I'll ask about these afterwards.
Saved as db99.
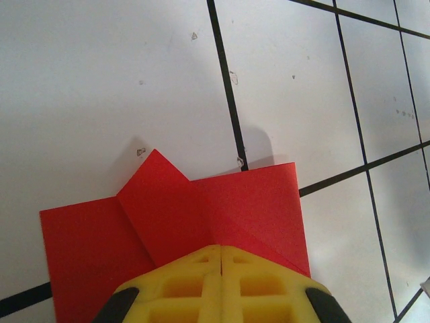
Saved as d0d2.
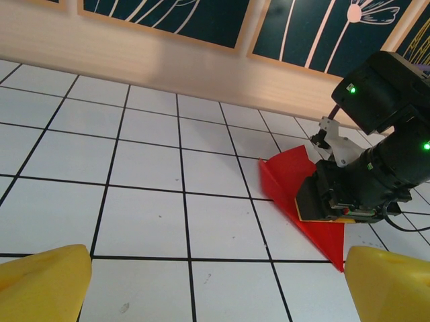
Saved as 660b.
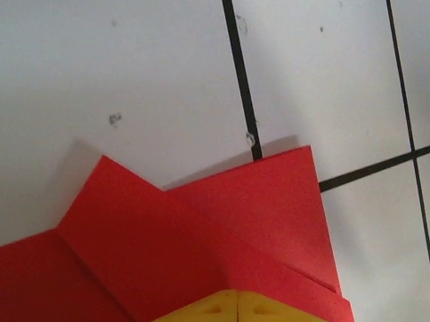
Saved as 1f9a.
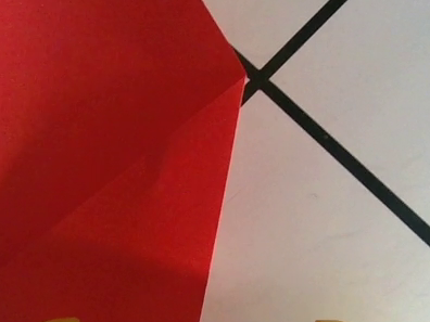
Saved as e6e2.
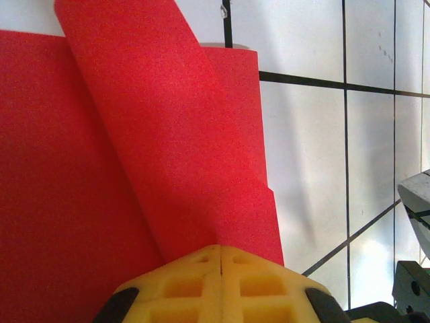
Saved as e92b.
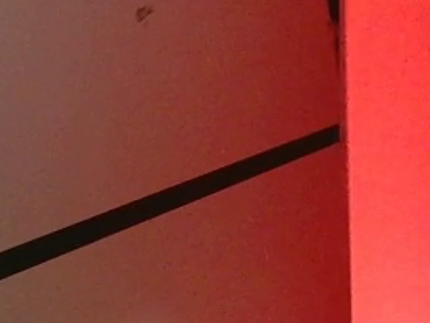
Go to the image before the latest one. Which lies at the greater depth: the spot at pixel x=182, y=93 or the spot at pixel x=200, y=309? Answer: spot at pixel x=182, y=93
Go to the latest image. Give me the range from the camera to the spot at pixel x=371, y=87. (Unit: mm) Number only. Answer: 135
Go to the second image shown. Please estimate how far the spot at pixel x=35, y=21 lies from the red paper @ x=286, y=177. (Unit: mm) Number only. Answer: 539
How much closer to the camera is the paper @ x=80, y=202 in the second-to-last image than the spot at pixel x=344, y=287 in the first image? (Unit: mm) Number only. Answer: 74
